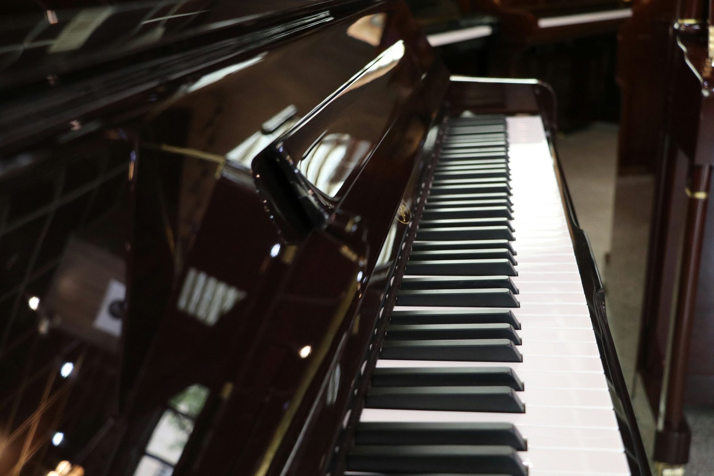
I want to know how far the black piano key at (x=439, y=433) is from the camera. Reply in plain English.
Its depth is about 53.1 centimetres.
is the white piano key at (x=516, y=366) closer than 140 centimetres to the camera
yes
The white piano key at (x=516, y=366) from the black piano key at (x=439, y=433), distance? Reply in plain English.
I get 8.8 centimetres.
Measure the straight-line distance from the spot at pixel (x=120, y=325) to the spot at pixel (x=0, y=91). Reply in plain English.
~12.5 centimetres
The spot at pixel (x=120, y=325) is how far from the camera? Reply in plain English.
Looks like 46.7 centimetres.
